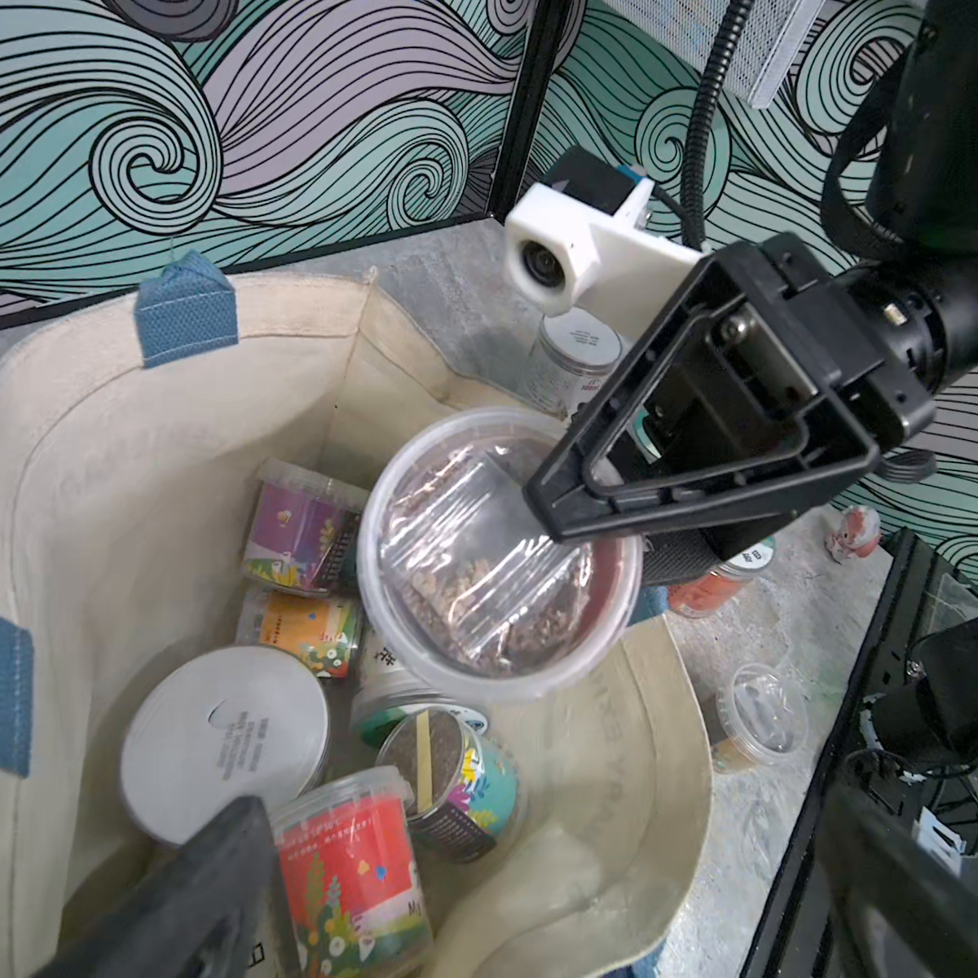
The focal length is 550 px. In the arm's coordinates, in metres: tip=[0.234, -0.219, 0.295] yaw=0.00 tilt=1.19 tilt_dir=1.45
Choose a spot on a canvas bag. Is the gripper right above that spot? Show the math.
Canvas bag: pixel (112, 407)
Where the gripper would land: (417, 913)
Offset right in the picture ≈ -0.153 m
Offset up in the picture ≈ 0.145 m
Picture right, in the arm's axes = (cos(yaw), sin(yaw)) = (cos(0.00), sin(0.00)) = (1.000, 0.000)
Picture up, in the arm's axes = (-sin(yaw), cos(yaw)) = (0.000, 1.000)
Move = offset right × picture right + offset up × picture up = -0.153 × (1.000, 0.000) + 0.145 × (0.000, 1.000) = (-0.153, 0.145) m
New position = tip + move = (0.234, -0.219) + (-0.153, 0.145) = (0.081, -0.074) m
Length of the move = √((-0.153)² + 0.145²) = 0.211 m
Lined up (within 0.02 m)? 0.211 ≥ 0.02, so no
